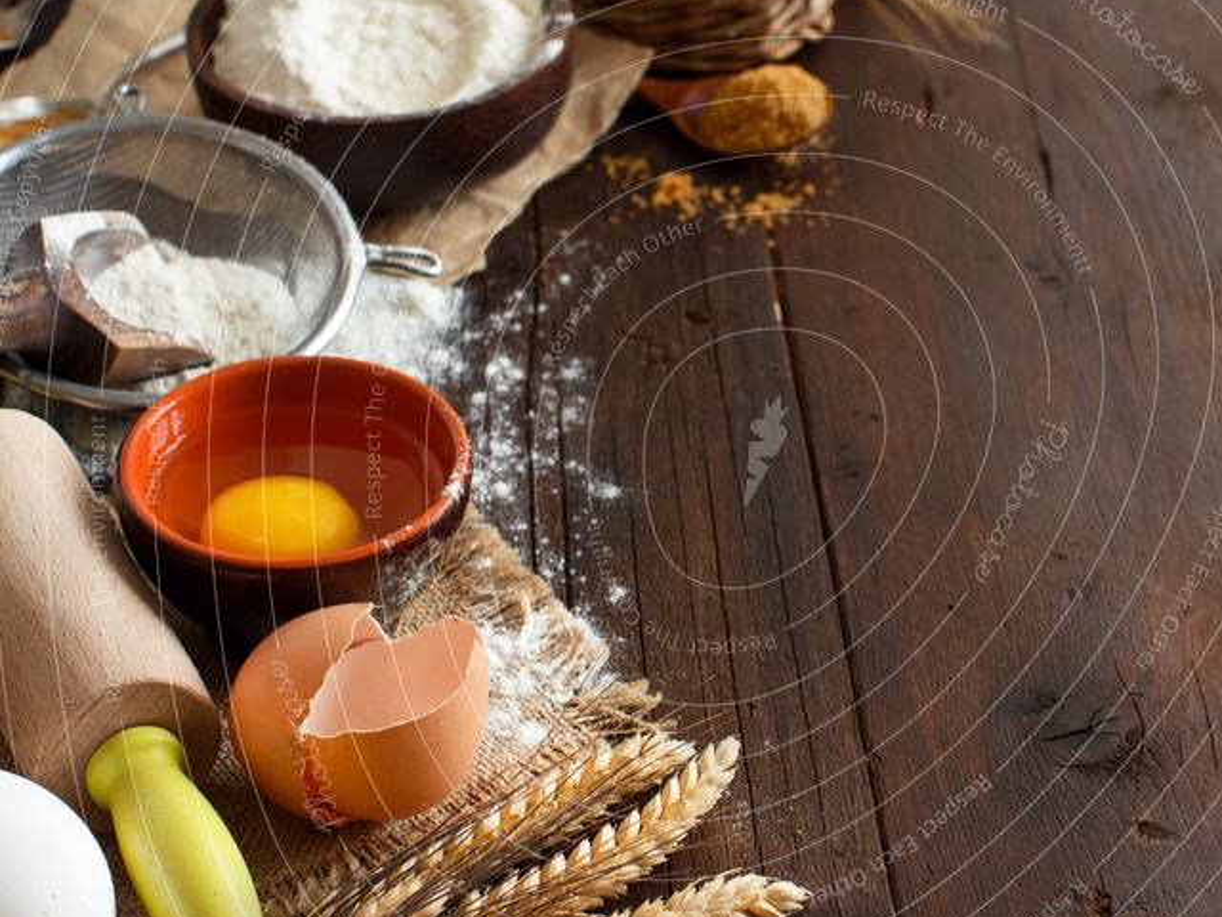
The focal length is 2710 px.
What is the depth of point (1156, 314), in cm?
82.6
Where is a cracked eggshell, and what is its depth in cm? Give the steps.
Pixel: (359, 715)
Endpoints: (231, 732), (487, 698)
Apparent size = √((487 - 231)² + (732 - 698)²) = 258 px
Physical size ≈ 6.1 cm
Depth = focal length × physical size / apparent size = 2710 × 6.1 / 258 = 64.1 cm
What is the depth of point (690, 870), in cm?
66.4
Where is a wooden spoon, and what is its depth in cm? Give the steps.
Pixel: (692, 104)
Endpoints: (642, 83), (789, 148)
Apparent size = √((789 - 642)² + (148 - 83)²) = 161 px
Physical size ≈ 5.2 cm
Depth = focal length × physical size / apparent size = 2710 × 5.2 / 161 = 87.5 cm
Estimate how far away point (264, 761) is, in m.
0.646
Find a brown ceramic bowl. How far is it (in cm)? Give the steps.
Pixel: (310, 442)
Endpoints: (119, 511), (470, 453)
Apparent size = √((470 - 119)² + (511 - 453)²) = 356 px
Physical size ≈ 9.2 cm
Depth = focal length × physical size / apparent size = 2710 × 9.2 / 356 = 70.0 cm
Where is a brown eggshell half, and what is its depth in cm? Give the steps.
Pixel: (289, 696)
Endpoints: (254, 784), (331, 606)
Apparent size = √((331 - 254)² + (784 - 606)²) = 194 px
Physical size ≈ 4.6 cm
Depth = focal length × physical size / apparent size = 2710 × 4.6 / 194 = 64.3 cm
